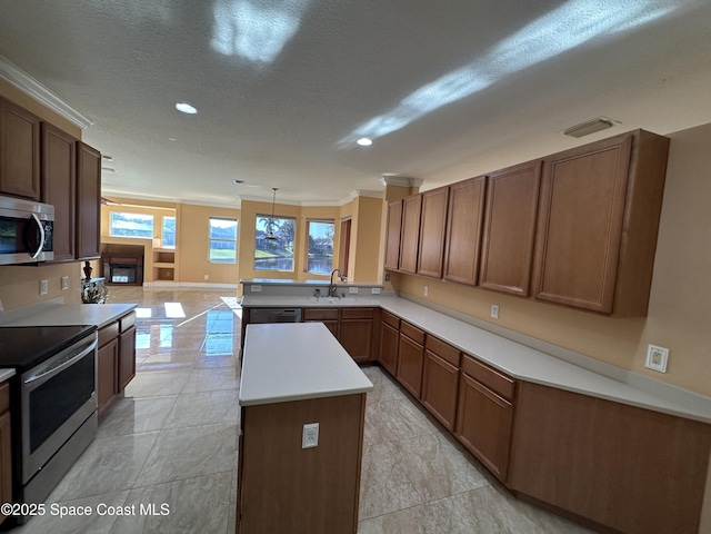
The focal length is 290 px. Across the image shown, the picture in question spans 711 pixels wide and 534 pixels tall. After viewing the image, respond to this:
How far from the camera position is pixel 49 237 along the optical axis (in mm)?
2029

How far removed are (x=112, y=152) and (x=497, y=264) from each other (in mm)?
5012

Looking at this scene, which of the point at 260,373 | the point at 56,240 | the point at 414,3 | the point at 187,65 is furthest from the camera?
the point at 56,240

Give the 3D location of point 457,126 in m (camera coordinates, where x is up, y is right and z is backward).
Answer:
(1.20, 0.87, -2.50)

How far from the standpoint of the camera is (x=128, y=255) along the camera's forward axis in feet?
28.0

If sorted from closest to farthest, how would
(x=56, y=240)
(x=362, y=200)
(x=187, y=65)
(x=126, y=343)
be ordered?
(x=187, y=65), (x=56, y=240), (x=126, y=343), (x=362, y=200)

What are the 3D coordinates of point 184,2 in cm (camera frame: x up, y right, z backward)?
(123, -79, -137)

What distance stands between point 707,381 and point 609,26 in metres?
1.83

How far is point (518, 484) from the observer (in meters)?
1.89

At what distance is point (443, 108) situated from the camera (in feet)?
7.26

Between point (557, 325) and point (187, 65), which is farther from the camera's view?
point (557, 325)

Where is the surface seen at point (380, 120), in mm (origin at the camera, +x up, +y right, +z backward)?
(1251, 214, -2514)

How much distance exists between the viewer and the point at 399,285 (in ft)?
14.8

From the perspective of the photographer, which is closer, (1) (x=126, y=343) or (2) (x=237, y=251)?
(1) (x=126, y=343)

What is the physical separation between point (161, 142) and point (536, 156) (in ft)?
14.0

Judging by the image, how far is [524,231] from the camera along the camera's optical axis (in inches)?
87.5

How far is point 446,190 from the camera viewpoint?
123 inches

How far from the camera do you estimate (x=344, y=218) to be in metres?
7.18

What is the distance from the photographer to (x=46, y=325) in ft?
7.07

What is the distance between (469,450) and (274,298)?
2682 millimetres

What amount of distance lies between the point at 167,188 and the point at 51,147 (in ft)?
16.9

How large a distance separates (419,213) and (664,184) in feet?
7.05

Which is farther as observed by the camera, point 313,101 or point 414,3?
point 313,101
